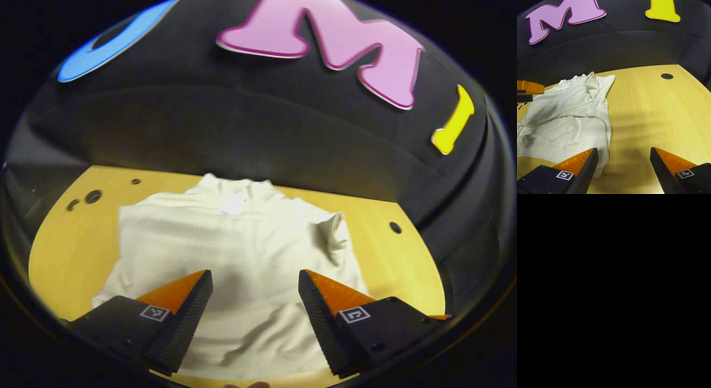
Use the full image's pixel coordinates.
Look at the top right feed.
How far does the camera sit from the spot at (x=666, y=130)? Maybe 8.5 inches.
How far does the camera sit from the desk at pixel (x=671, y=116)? Maybe 9.6 inches.
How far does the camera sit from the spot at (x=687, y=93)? Maybe 11.8 inches.
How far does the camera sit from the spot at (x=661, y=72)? Maybe 17.3 inches.
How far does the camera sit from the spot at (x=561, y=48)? Maybe 15.0 inches.
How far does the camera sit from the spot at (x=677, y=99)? Maybe 11.3 inches.
